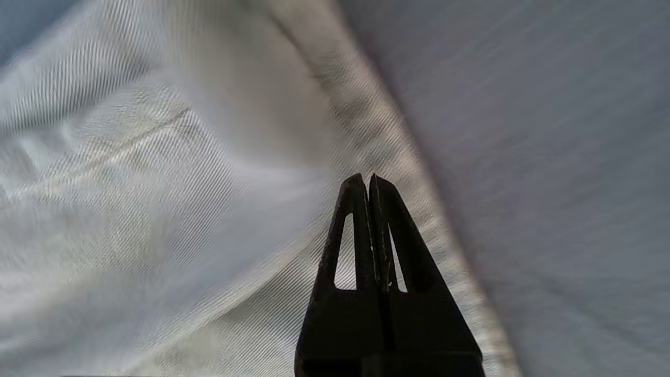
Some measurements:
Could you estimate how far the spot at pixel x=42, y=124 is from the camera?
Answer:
13.6 cm.
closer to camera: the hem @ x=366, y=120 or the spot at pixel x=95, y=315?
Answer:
The hem @ x=366, y=120.
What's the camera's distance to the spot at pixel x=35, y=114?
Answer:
13.5 cm.
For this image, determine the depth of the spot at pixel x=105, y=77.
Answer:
12.8 cm.
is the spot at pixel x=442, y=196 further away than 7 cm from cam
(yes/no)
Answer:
Yes.
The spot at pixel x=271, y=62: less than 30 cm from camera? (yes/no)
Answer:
Yes.
